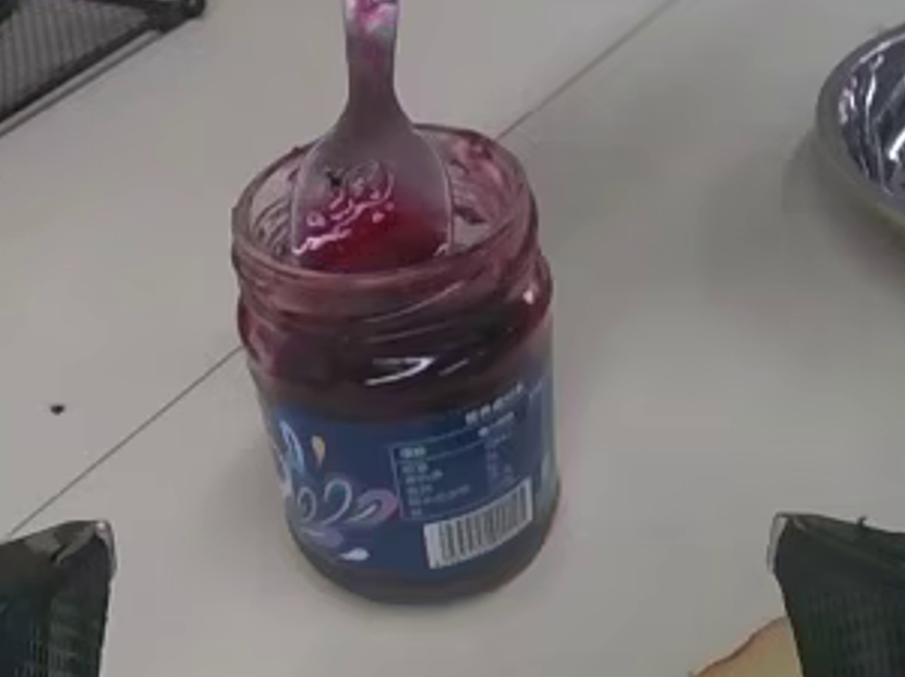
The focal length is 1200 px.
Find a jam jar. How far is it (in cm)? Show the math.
Position in the image: (398, 368)
Edge pixels: (256, 381), (549, 354)
Size in the image = √((549 − 256)² + (381 − 354)²) = 294 px
Actual size ≈ 5.1 cm
Distance from the camera = focal length × actual size ÷ size in the image = 1200 × 5.1 ÷ 294 = 20.8 cm
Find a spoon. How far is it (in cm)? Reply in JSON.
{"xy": [368, 13], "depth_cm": 19.4}
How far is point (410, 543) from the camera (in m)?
0.221
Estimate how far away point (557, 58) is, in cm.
39.6
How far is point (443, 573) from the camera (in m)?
0.226
